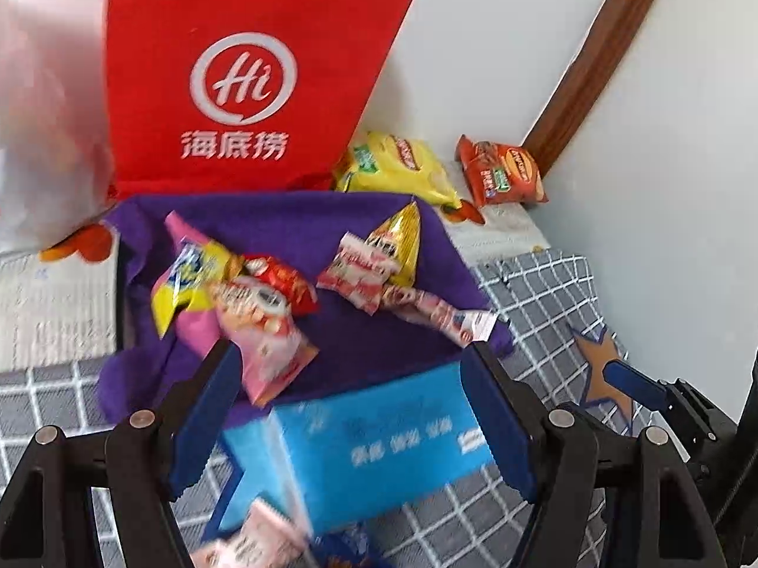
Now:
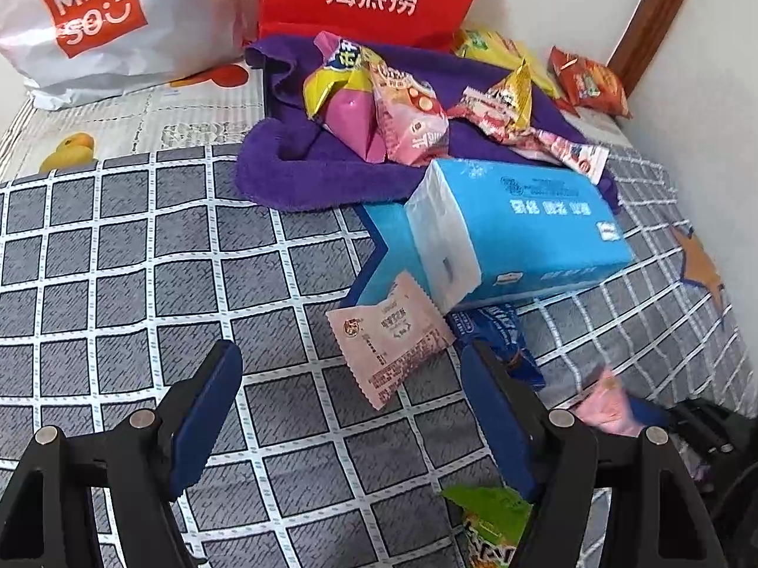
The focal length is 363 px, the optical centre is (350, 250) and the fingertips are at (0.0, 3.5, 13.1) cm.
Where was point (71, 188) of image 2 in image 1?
out of view
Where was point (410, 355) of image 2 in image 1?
out of view
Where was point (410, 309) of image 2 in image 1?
[262, 537]
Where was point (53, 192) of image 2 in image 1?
out of view
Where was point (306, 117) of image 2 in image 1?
[157, 336]
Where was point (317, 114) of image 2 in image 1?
[167, 332]
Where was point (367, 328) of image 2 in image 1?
[225, 559]
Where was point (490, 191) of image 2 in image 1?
[327, 448]
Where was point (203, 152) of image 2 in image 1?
[71, 371]
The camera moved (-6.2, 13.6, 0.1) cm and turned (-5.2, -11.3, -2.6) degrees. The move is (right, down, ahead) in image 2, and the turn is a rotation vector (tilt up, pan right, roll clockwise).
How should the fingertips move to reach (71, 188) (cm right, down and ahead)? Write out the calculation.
Same point in image 1: out of view, so can't triangulate
Depth by eye ≈ 20.0 cm
Right of the camera ≈ -20.0 cm
Down from the camera ≈ -4.5 cm
Offset = (right, down, depth) − fingertips = (-20.0, -4.5, 20.0) − (0.0, 3.5, 13.1) = (-20.0, -8.0, 6.9) cm
If I closed now, would that point be between the fingertips? no
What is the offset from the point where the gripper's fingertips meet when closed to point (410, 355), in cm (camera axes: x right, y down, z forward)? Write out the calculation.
Same point in image 1: out of view, so can't triangulate
Depth by eye ≈ 18.2 cm
Right of the camera ≈ 3.1 cm
Down from the camera ≈ 5.5 cm
Offset = (right, down, depth) − fingertips = (3.1, 5.5, 18.2) − (0.0, 3.5, 13.1) = (3.1, 2.0, 5.1) cm
If I closed now, would that point be between the fingertips? no
